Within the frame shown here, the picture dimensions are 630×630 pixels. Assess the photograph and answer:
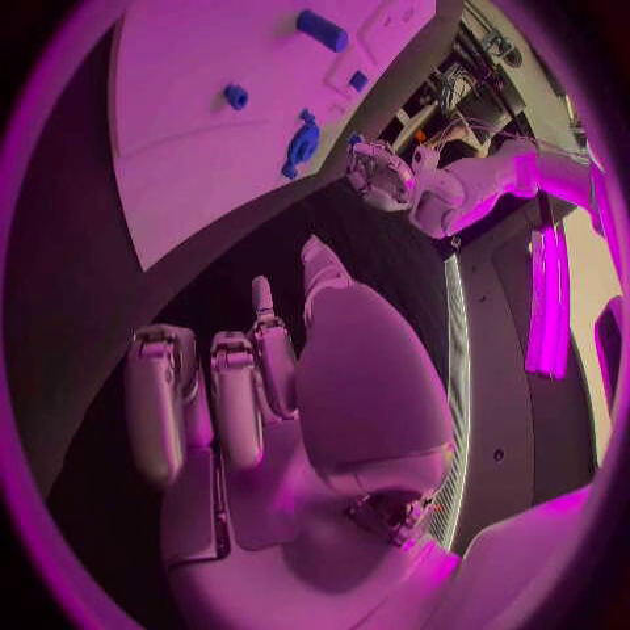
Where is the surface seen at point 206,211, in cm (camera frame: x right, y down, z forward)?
(-12.3, -9.6, 17.4)

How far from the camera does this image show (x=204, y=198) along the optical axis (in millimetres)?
155

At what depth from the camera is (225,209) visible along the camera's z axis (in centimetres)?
20.2

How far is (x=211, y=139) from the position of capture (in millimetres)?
109

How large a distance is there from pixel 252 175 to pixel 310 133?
9.8 centimetres

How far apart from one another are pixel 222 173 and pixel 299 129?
0.411 feet

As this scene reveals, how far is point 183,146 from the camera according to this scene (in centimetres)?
9.0

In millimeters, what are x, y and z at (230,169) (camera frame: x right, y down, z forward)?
(-89, -127, 158)

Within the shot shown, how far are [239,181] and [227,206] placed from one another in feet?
0.106

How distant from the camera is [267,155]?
0.624 feet

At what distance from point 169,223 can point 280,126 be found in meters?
0.152

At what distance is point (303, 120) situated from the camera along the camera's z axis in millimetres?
182

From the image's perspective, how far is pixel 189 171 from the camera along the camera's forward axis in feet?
0.371

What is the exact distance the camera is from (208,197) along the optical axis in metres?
0.159

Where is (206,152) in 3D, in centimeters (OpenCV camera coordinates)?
(-9.2, -11.3, 11.5)

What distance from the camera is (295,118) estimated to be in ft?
0.563
